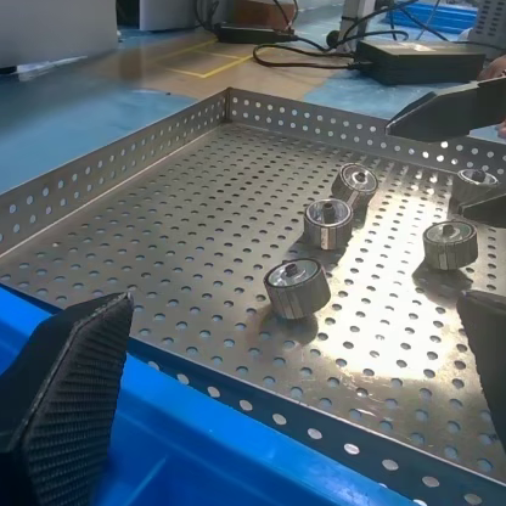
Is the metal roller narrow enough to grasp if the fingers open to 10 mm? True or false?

False

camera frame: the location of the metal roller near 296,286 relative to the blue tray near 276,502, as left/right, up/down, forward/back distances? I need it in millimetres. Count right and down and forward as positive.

(+21, -57, +136)

